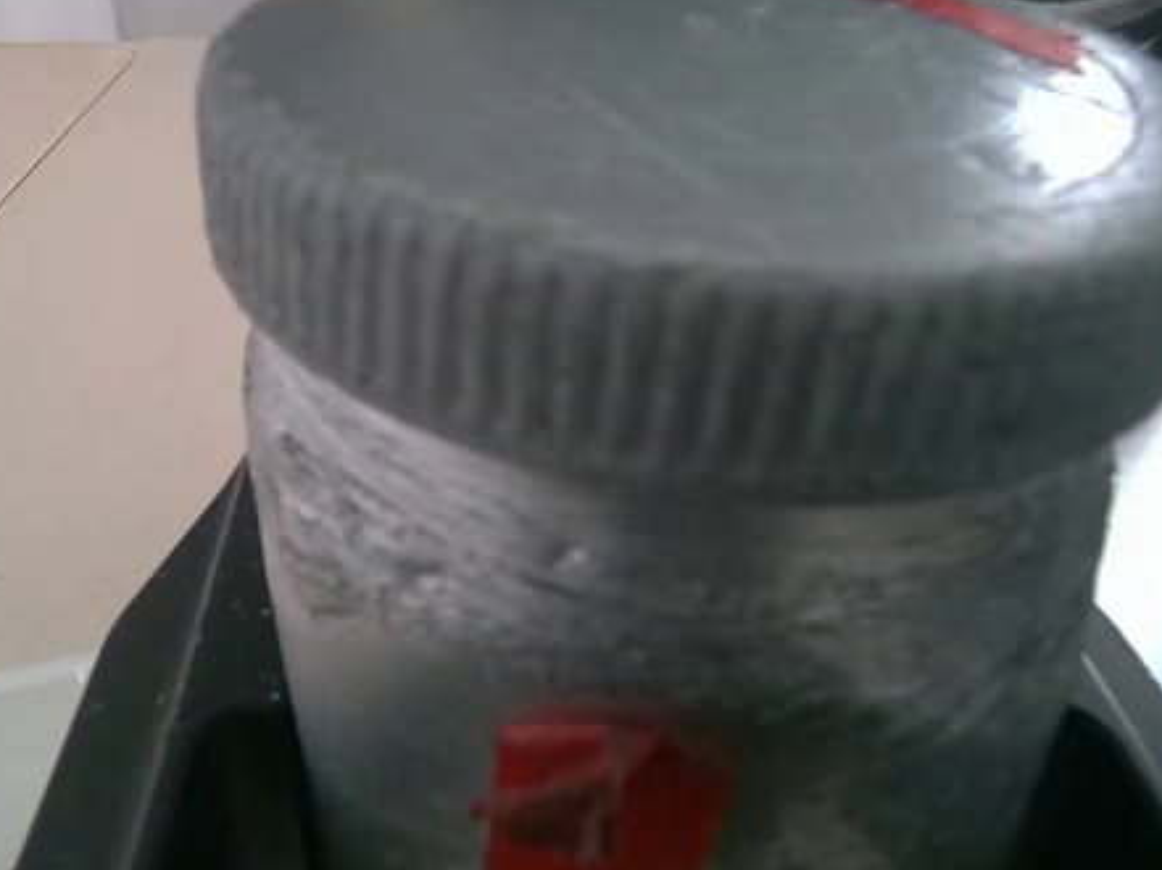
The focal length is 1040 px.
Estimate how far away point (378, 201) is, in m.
0.051
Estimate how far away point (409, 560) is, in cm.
5.9
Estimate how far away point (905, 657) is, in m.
0.059
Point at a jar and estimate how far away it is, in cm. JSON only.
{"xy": [678, 626], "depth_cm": 5.6}
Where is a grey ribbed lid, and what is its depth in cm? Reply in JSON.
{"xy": [723, 188], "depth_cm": 5.2}
